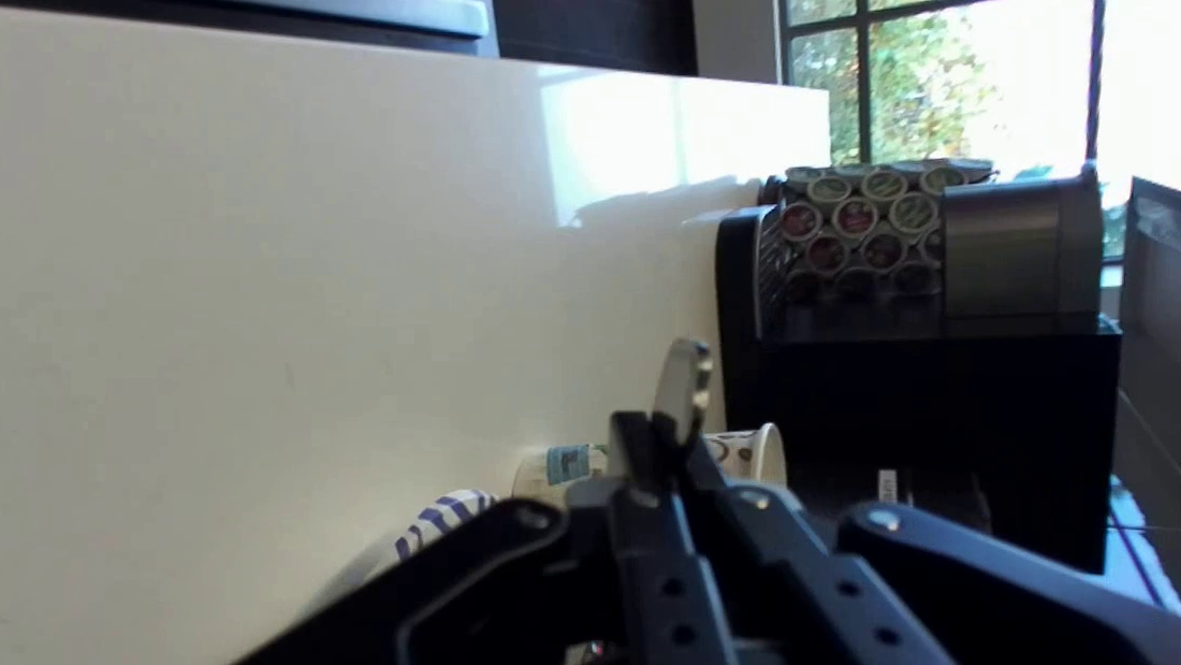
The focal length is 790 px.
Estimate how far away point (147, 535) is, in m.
0.194
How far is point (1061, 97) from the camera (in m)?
3.351
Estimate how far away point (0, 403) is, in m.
0.163
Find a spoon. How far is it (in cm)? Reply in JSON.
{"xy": [686, 390], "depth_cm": 15.0}
